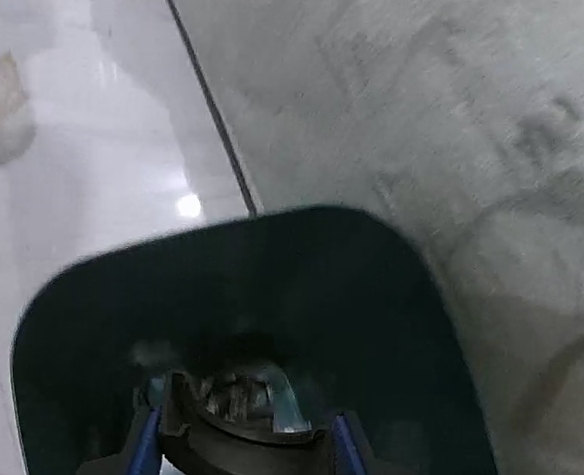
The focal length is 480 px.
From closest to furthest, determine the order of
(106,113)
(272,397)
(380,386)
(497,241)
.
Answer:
(497,241) → (380,386) → (272,397) → (106,113)

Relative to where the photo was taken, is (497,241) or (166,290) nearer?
(497,241)

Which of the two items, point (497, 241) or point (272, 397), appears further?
point (272, 397)

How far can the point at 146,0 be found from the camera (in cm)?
72.2

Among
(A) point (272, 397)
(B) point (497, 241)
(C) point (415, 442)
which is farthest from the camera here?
(A) point (272, 397)

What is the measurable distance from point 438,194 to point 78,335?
8.24 inches

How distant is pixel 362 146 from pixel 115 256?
152 mm

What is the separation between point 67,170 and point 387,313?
0.442 meters

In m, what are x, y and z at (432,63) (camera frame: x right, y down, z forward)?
(0.069, -0.086, 0.216)

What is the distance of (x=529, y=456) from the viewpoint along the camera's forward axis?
0.630 feet

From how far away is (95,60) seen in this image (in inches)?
25.14

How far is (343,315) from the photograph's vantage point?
1.153 feet

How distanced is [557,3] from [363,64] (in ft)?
0.386

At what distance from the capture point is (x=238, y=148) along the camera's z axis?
48.6 centimetres

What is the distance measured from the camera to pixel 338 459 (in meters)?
0.105

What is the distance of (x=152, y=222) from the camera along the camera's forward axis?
1.781 ft

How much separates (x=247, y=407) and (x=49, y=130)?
17.28 inches

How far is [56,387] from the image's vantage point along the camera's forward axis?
0.773 ft

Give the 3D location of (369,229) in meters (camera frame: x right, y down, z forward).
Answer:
(0.043, -0.005, 0.264)

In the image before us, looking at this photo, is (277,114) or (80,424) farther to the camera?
(277,114)

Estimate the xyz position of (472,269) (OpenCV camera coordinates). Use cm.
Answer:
(8.8, 1.3, 22.0)

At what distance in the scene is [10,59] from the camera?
0.612 m

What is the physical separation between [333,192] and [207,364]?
0.778 feet
